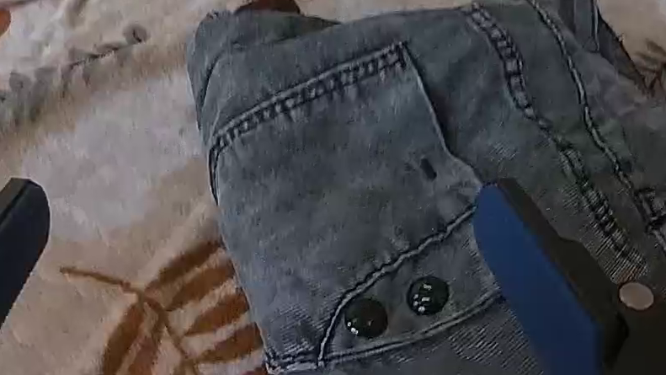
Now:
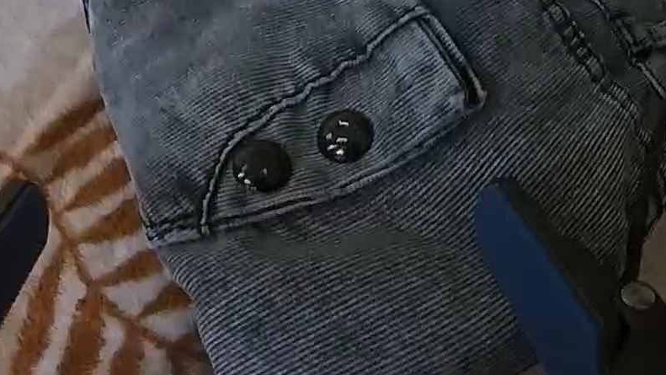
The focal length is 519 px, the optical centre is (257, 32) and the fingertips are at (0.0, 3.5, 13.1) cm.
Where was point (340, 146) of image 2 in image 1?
[423, 303]
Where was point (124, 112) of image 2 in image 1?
[252, 269]
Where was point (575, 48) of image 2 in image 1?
[604, 224]
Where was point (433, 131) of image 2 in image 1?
[492, 294]
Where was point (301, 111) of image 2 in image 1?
[396, 276]
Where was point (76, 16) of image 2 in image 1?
[189, 167]
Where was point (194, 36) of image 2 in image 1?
[310, 211]
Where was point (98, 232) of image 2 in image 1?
[213, 354]
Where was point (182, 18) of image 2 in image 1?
[300, 194]
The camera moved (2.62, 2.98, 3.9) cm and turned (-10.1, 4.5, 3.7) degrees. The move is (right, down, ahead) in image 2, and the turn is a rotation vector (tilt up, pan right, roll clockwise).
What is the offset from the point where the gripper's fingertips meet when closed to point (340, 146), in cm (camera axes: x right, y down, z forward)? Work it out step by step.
In image 1: (423, 303)
Lens distortion: too large to triangulate
Estimated depth ≈ 12.1 cm
Right of the camera = (x − centre x) × depth / focal length = (340 − 257) × 12.1 / 519 = 1.9 cm
Down from the camera = (y − centre y) × depth / focal length = (146 − 32) × 12.1 / 519 = 2.7 cm
From the fingertips = (right, down, depth) − fingertips = (1.9, 2.7, 12.1) − (0.0, 3.5, 13.1) = (1.9, -0.8, -1.0) cm
Would closing now pinch that exact spot? yes
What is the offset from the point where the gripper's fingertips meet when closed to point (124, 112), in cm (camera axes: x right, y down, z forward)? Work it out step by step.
In image 1: (252, 269)
Lens distortion: large, but it mostly cancels out here
Without the rotation = (252, 269) rotated by (10.1, -4.5, -3.7) degrees = (224, 167)
Shift in x = 224 − 124 = 100 px
Pixels from centre = 224 − 257 = -33 px
Depth = (focal length × move right − pixels from centre × move ahead) / shift = (519 × 2.62 − (-33) × 3.9) / 100 = (1359.78 − (-128.7)) / 100 = 1488.48 / 100 = 14.9 cm
Right of the camera ≈ -4.0 cm
Down from the camera ≈ 2.4 cm
From the fingertips = (right, down, depth) − fingertips = (-4.0, 2.4, 14.9) − (0.0, 3.5, 13.1) = (-4.0, -1.1, 1.8) cm
Would closing now pinch that exact spot? no
